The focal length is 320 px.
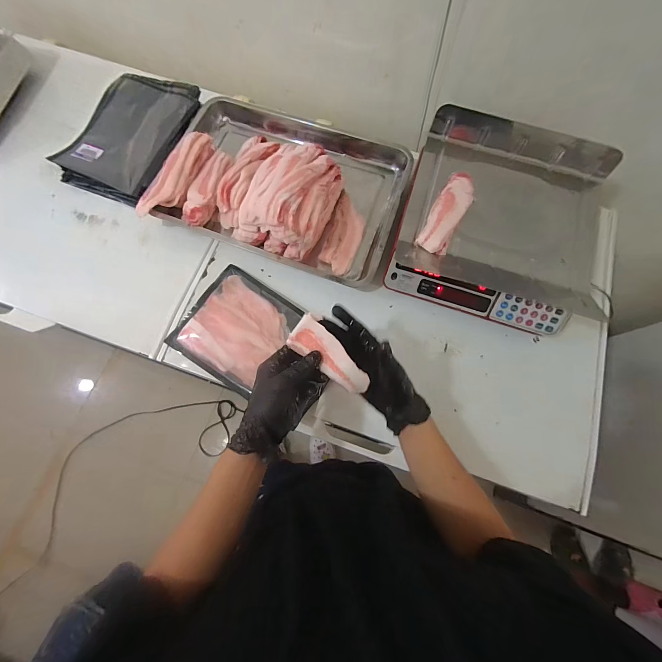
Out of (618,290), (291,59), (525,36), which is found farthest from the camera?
(618,290)

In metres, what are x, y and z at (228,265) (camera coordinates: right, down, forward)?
(-0.210, -0.134, 0.642)

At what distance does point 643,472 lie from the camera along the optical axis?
972 mm

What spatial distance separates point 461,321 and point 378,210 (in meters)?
0.294

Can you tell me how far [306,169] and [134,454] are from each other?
161.8 centimetres

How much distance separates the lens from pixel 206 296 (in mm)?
616

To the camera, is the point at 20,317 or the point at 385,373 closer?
the point at 385,373

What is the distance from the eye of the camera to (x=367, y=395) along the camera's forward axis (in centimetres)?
48.3

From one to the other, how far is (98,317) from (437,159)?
740 mm

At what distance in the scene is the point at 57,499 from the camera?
4.578ft

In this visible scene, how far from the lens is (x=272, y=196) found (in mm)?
550

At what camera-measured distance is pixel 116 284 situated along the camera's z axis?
0.638 meters

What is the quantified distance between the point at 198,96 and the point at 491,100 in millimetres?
677

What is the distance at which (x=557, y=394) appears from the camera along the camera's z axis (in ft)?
1.997

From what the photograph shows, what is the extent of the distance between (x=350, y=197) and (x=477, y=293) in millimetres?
341

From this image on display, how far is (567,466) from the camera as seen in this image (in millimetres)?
557

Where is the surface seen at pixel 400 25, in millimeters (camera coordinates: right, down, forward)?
(129, -574, 582)

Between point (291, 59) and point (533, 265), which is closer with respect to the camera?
point (533, 265)

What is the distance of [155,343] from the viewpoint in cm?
60.7

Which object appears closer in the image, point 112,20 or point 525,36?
point 525,36

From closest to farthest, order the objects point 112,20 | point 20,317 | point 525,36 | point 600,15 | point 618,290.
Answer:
1. point 600,15
2. point 525,36
3. point 20,317
4. point 112,20
5. point 618,290

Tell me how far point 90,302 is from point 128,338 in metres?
0.114

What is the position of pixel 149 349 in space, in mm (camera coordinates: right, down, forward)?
(-348, 34, 605)
